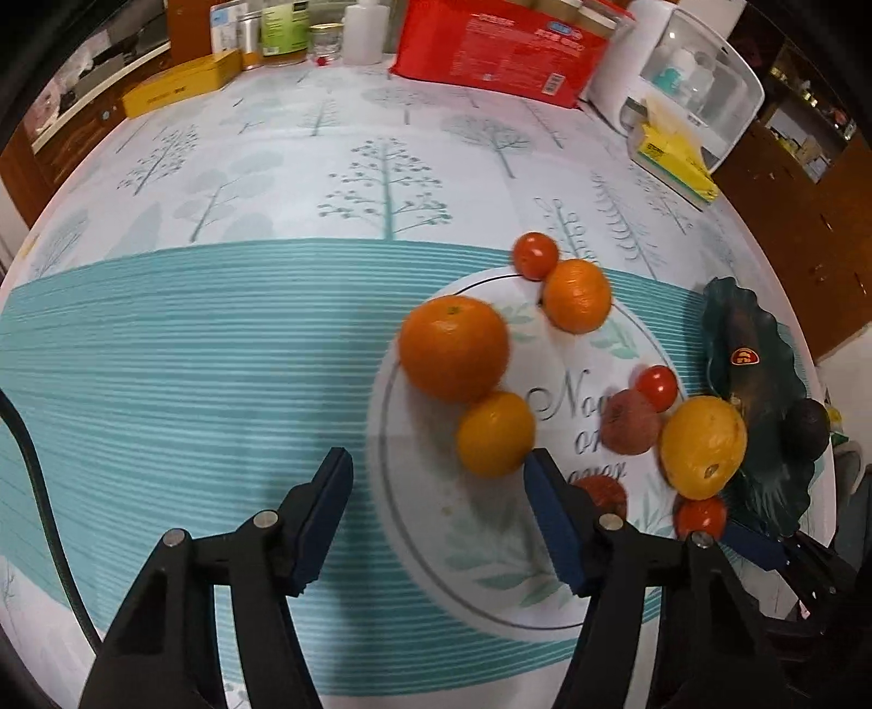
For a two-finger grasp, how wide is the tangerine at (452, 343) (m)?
0.042 metres
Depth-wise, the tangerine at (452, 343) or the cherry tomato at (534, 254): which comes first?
The tangerine
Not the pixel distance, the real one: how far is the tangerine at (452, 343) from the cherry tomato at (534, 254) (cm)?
9.0 centimetres
